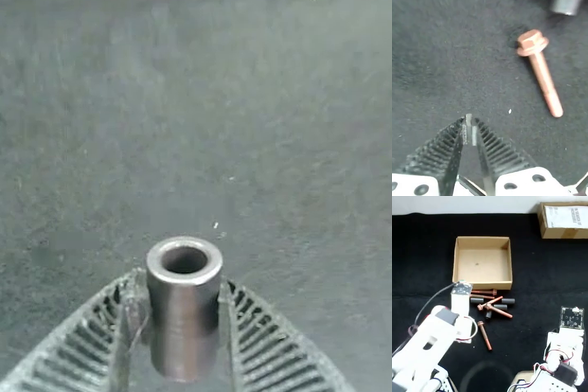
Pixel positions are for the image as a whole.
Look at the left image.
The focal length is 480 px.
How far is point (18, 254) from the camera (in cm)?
15.9
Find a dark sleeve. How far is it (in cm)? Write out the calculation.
Position in the image: (182, 321)
Opposite edges: (184, 236), (184, 381)
Size in pixels = 381 - 236 = 145 px
Actual size ≈ 4.0 cm
Depth = focal length × actual size / size in pixels = 480 × 4.0 / 145 = 13.2 cm
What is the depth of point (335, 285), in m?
0.182
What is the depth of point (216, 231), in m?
0.178
